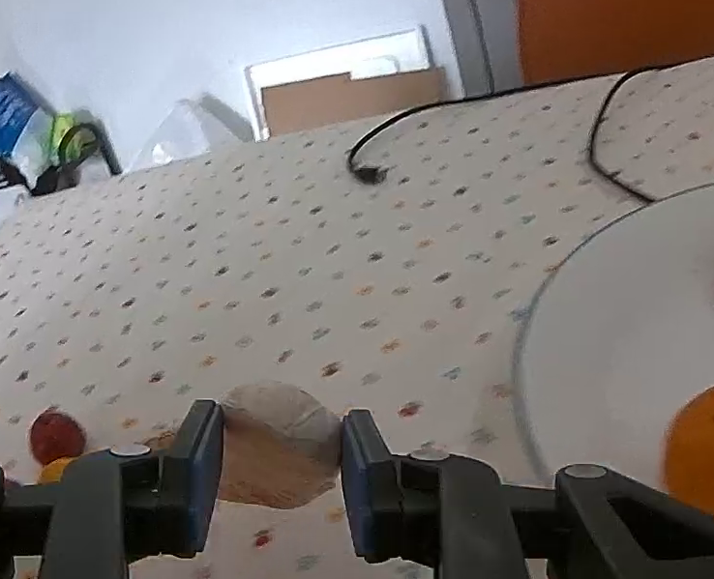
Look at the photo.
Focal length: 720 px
What's the depth of the spot at pixel (706, 191) in this frame? -> 0.269 m
Say how much deeper the spot at pixel (346, 26) sits than the spot at pixel (699, 471). -> 1.510 m
Looking at this photo, what's the depth of the spot at pixel (475, 444)? -> 0.245 m
Say the depth of the spot at pixel (397, 22). -> 1.656 m
Quick one: depth of the spot at pixel (603, 364)? -> 0.232 m
Please report the distance between the lens and the spot at pixel (386, 127). -> 0.522 m
